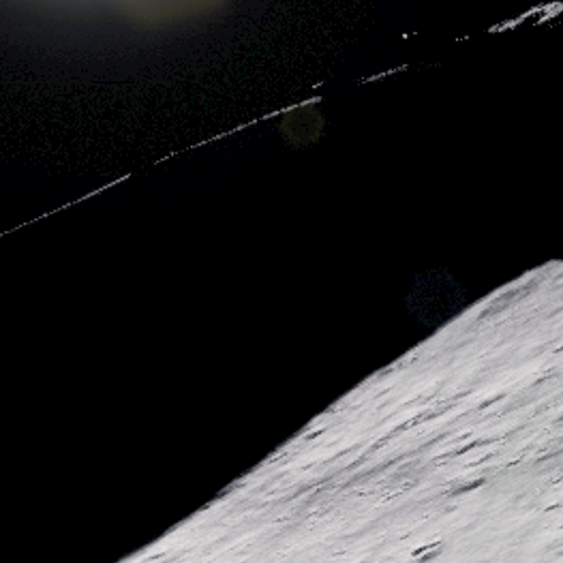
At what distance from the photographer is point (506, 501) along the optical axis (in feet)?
58.9

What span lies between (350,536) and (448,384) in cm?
967

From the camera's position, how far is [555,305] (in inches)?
1212

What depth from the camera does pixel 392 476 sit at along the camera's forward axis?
23981 millimetres

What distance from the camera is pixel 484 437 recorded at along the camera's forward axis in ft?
73.7

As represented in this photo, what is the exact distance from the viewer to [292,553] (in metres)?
23.1

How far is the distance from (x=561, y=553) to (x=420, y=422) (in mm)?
12255

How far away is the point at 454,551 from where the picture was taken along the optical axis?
56.6 ft

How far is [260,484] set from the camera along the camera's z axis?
32493mm

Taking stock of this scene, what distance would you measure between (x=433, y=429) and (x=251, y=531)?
8009 millimetres

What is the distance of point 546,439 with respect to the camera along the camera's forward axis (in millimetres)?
19779

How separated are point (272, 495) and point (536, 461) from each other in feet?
45.2

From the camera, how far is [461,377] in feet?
95.0

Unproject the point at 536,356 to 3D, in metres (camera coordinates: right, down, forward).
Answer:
(10.17, 2.87, 26.52)

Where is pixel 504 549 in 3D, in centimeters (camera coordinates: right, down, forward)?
(525, 608, 1615)

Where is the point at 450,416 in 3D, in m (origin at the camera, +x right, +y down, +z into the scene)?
(6.49, 4.92, 25.83)
